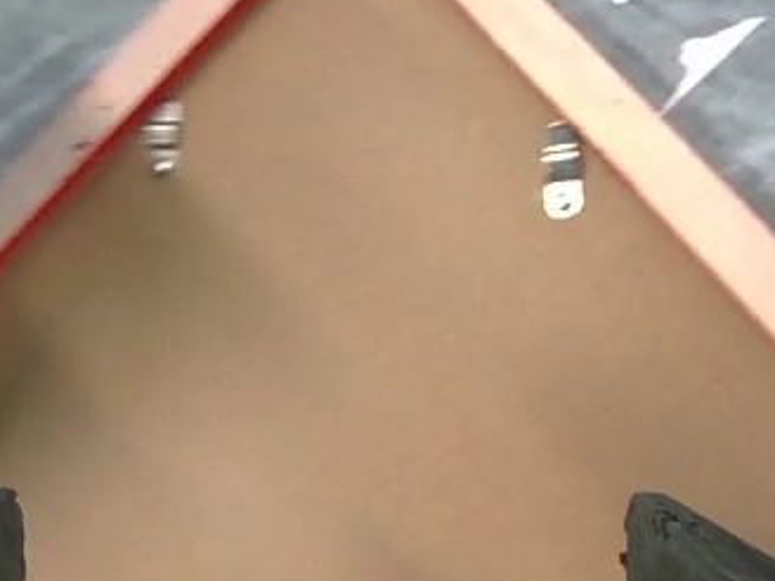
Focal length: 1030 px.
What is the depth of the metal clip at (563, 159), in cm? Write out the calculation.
Physical size ≈ 2.4 cm
Edge pixels: (563, 123), (563, 218)
Apparent size = 218 - 123 = 95 px
Distance = focal length * physical size / apparent size = 1030 * 2.4 / 95 = 26.0 cm
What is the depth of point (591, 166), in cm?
25.5
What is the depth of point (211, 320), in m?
0.285
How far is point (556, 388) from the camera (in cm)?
25.6
